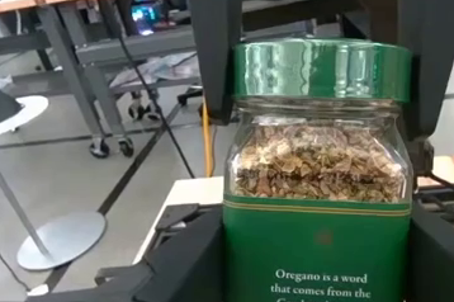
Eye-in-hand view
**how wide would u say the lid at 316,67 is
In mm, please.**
11 mm

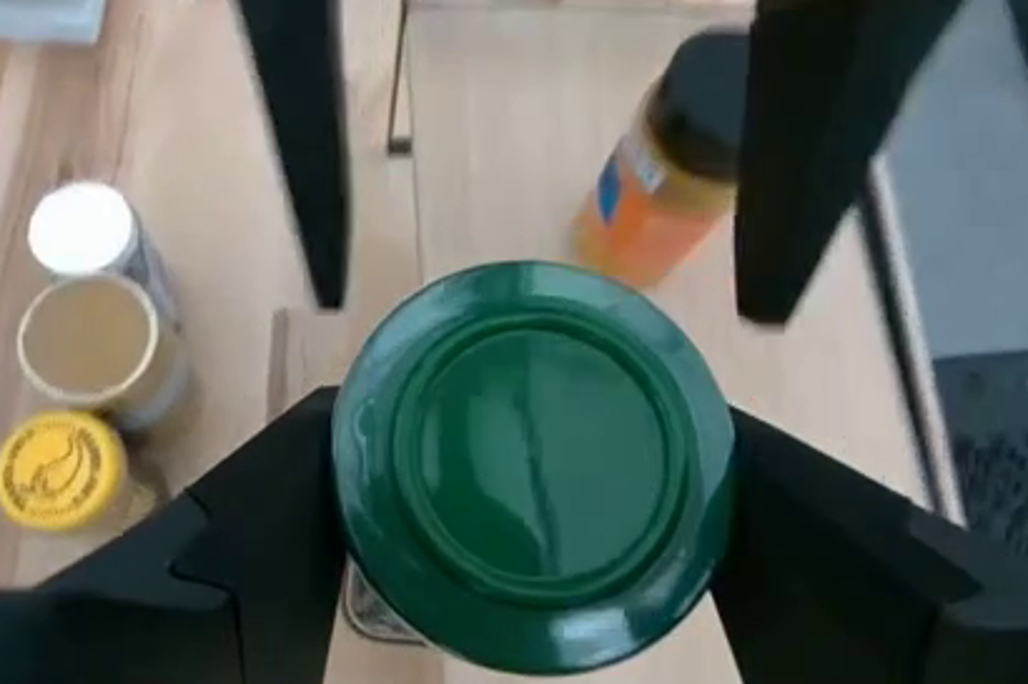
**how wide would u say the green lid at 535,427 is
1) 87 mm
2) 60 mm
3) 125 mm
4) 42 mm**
4

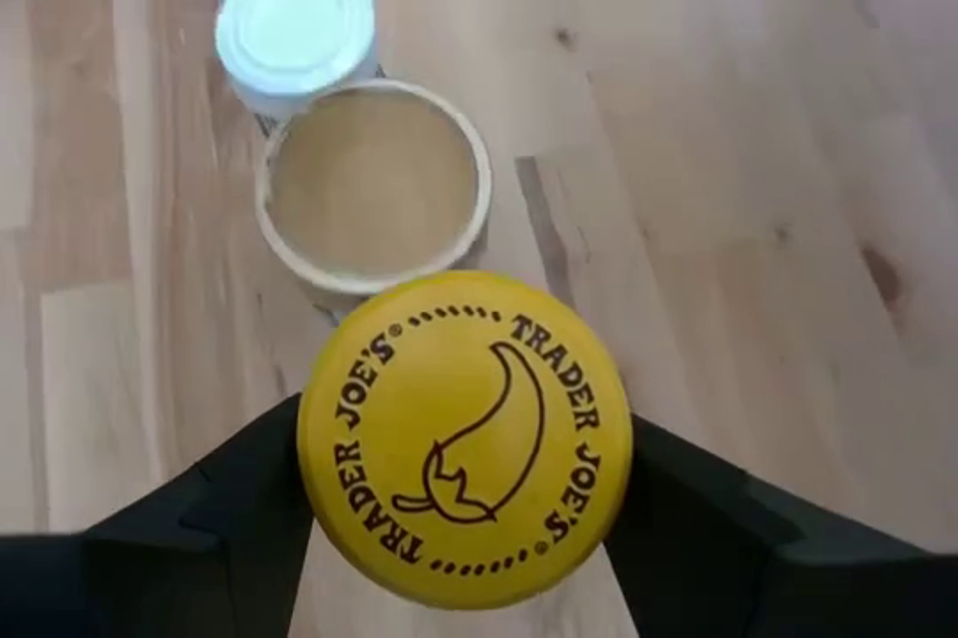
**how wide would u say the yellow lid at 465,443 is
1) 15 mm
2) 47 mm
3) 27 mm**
2

